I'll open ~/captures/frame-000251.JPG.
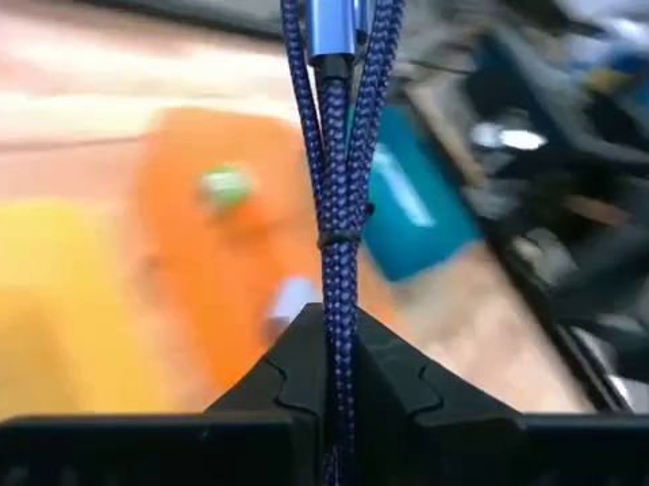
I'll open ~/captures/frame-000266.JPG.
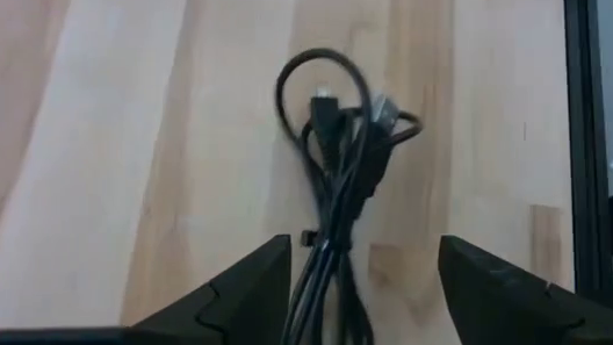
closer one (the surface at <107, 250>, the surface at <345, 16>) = surface at <107, 250>
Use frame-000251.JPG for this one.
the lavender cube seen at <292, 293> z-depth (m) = 0.33
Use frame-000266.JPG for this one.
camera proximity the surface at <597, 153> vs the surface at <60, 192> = surface at <60, 192>
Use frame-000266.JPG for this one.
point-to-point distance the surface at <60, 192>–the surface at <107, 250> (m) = 0.03
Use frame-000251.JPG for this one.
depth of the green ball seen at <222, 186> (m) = 0.35
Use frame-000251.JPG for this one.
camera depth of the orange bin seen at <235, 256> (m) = 0.35
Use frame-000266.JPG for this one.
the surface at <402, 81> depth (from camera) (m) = 0.18
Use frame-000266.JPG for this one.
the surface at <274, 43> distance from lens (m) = 0.17
